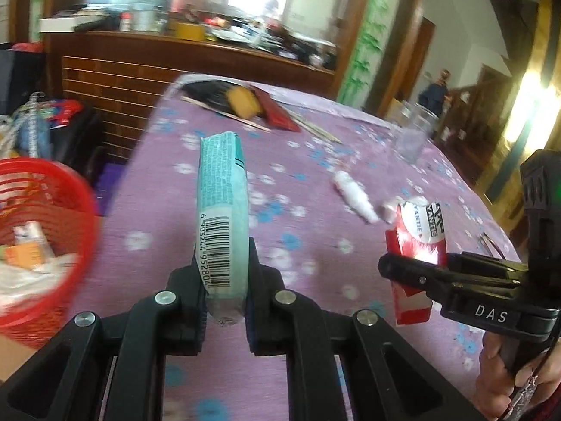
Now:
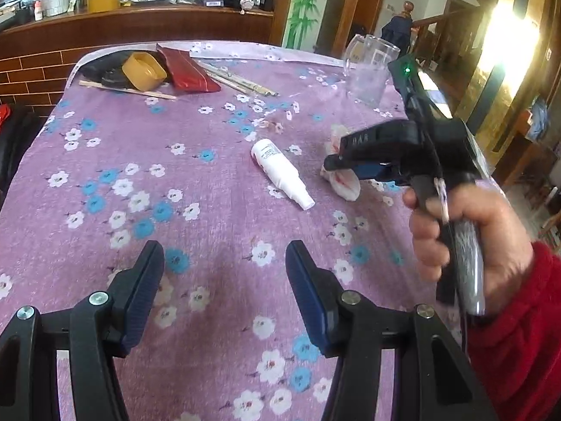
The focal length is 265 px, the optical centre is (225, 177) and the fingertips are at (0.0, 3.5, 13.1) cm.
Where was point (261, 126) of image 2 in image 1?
[336, 163]
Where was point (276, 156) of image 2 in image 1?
[352, 184]
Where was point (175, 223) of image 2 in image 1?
[286, 217]
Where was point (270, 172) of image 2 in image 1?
[349, 194]
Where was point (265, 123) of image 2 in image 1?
[339, 162]
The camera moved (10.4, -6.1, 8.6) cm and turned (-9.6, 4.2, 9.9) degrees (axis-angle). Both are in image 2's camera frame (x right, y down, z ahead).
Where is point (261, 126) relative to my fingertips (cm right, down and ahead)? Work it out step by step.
Same point in image 1: (336, 163)
Lens distortion: too large to triangulate
Depth ~ 36.3 cm
Right of the camera ~ 5.1 cm
Down from the camera ~ -7.0 cm
Offset = (right, down, depth) - fingertips = (5.1, -7.0, 36.3) - (0.0, 3.5, 13.1) = (5.1, -10.5, 23.2) cm
Between the fingers? no
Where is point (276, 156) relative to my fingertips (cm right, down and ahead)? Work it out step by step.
Same point in image 1: (352, 184)
Lens distortion: too large to triangulate
Depth ~ 29.6 cm
Right of the camera = (x - centre x) * depth / focal length = (276 - 225) * 29.6 / 265 = 5.7 cm
Down from the camera = (y - centre y) * depth / focal length = (156 - 177) * 29.6 / 265 = -2.3 cm
Offset = (right, down, depth) - fingertips = (5.7, -2.3, 29.6) - (0.0, 3.5, 13.1) = (5.7, -5.8, 16.5) cm
Between the fingers? no
